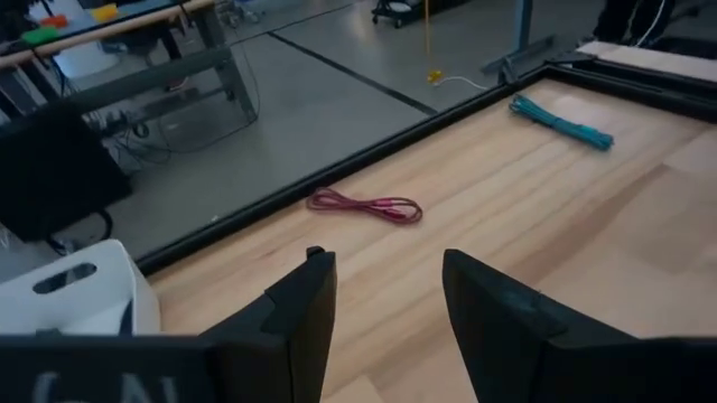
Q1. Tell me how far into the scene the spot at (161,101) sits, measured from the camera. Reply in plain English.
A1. The spot at (161,101) sits 2837mm from the camera.

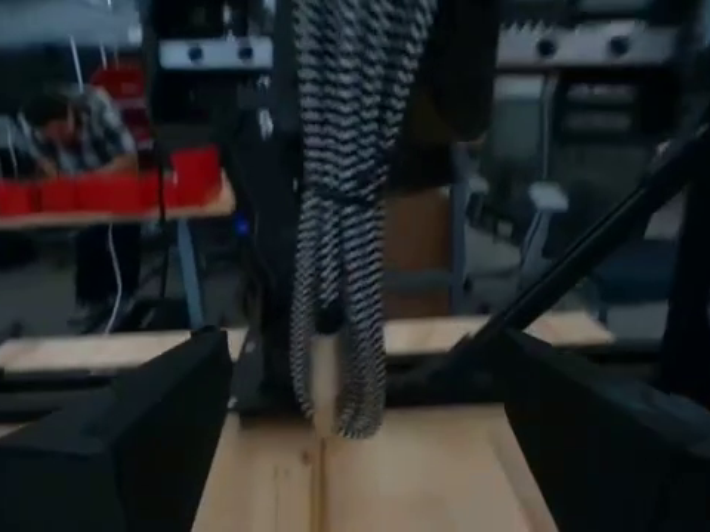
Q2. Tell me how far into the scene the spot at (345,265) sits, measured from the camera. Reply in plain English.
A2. The spot at (345,265) sits 107mm from the camera.

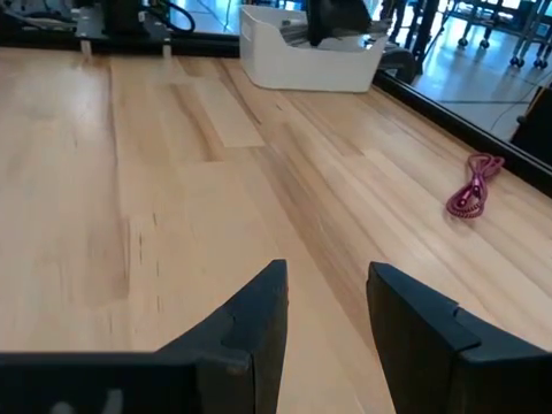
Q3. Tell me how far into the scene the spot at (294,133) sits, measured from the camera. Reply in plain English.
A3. The spot at (294,133) sits 403mm from the camera.

